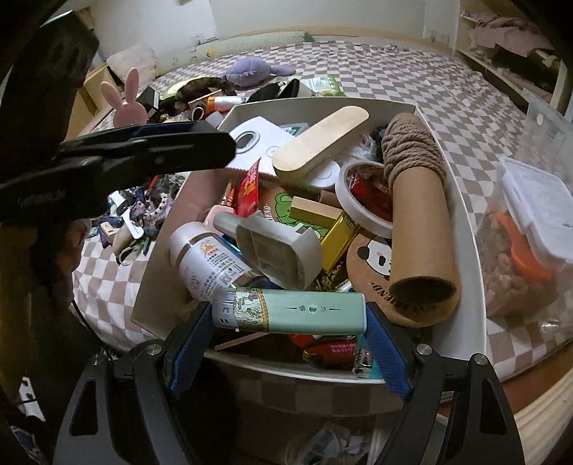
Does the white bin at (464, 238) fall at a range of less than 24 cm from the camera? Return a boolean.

True

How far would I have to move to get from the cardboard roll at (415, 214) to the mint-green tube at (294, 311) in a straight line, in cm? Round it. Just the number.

9

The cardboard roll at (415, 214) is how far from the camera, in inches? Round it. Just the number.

5

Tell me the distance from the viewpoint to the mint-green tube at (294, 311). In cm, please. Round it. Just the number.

10

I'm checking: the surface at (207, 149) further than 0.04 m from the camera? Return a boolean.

True

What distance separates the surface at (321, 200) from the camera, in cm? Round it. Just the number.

19

